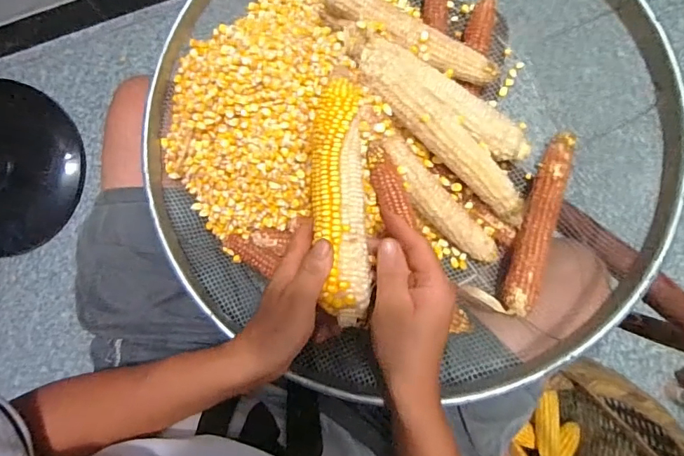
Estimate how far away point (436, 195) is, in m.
0.462
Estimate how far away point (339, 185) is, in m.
0.383
